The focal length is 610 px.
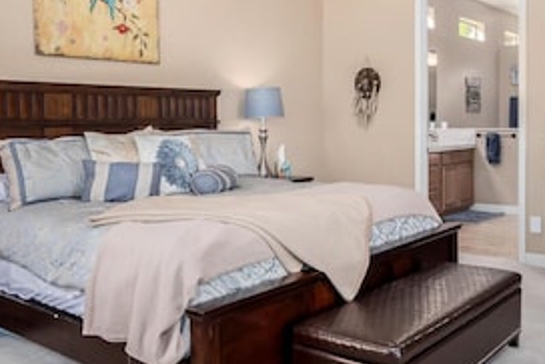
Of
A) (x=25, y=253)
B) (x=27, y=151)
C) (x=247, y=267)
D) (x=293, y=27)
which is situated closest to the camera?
(x=247, y=267)

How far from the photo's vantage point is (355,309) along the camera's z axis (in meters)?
2.61

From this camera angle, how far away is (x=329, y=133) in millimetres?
6336

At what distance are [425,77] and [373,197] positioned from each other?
2836mm

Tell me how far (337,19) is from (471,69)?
342 cm

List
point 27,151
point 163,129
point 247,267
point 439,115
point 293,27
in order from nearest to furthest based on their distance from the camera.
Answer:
point 247,267
point 27,151
point 163,129
point 293,27
point 439,115

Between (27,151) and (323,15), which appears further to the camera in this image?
(323,15)

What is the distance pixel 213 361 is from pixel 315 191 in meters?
1.34

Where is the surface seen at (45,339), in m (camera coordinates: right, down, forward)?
(-1.04, 0.71, 3.05)

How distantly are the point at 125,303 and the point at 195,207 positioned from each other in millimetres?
530

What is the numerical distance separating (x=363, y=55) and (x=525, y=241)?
236cm

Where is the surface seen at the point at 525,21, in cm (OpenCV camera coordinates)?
(210, -134, 478)

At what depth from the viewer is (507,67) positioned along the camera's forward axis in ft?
31.5

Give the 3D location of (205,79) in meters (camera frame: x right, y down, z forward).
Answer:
(-0.54, -0.88, 5.16)

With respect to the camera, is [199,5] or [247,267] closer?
[247,267]

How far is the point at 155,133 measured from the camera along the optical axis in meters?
4.05

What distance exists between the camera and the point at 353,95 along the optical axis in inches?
240

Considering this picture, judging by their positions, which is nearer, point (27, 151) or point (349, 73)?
point (27, 151)

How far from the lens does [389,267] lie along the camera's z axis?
3.15 meters

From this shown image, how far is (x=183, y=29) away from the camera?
4939 mm

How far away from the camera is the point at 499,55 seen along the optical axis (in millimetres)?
9484

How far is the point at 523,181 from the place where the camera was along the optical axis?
4915mm

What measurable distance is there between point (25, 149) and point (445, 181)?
503cm
